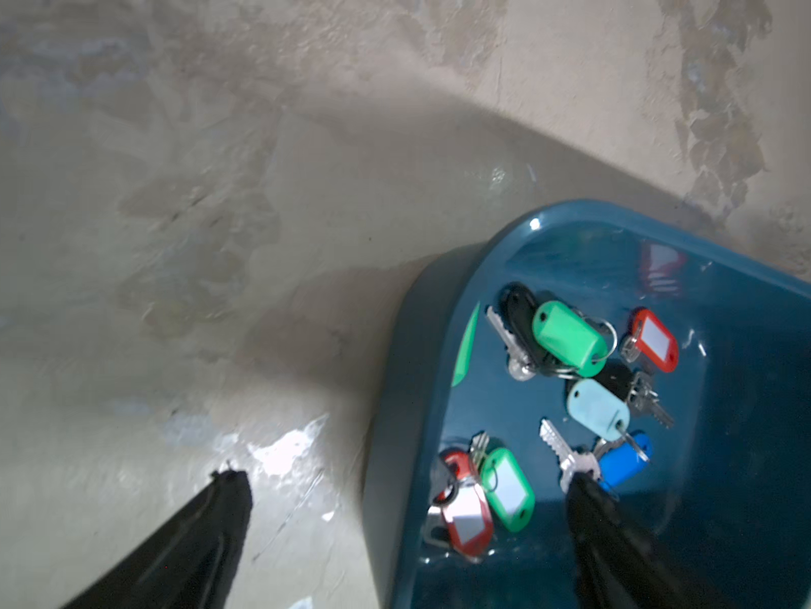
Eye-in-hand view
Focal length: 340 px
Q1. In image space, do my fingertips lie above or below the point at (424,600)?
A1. Above.

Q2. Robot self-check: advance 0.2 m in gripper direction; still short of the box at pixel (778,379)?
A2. No.

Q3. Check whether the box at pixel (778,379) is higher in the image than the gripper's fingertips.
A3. Yes.

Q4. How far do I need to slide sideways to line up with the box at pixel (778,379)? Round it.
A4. Right 8 in.

